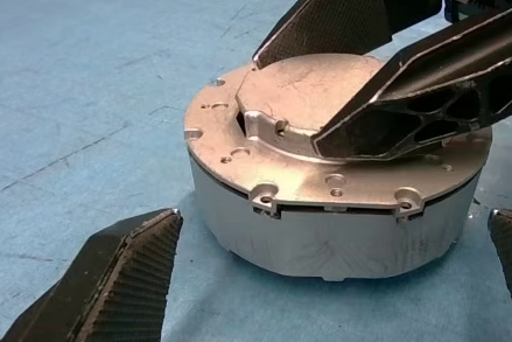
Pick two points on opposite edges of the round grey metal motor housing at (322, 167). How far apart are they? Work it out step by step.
Physical span ~ 7.8 cm
Endpoints: (191, 167), (482, 167)
Apparent span = 482 - 191 = 291 px
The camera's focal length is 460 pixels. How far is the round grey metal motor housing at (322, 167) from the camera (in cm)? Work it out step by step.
Distance from the camera = focal length * physical span / apparent span = 460 * 7.8 / 291 = 12.3 cm
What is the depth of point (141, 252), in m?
0.082
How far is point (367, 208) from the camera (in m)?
0.110
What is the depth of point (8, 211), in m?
0.158
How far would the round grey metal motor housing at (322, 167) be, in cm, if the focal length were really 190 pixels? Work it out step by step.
Distance from the camera = focal length * physical span / apparent span = 190 * 7.8 / 291 = 5.1 cm
